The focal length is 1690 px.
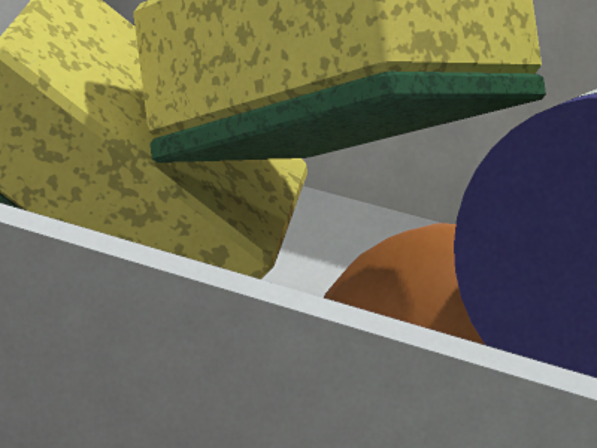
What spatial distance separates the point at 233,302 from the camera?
320 mm

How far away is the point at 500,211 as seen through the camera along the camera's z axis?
1.170 ft

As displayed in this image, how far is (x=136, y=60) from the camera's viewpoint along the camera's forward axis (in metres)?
0.454

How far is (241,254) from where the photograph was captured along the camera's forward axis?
42.9 cm

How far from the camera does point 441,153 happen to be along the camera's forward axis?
58.3 centimetres

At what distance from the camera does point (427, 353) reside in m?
0.305

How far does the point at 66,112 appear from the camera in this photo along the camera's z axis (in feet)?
1.371
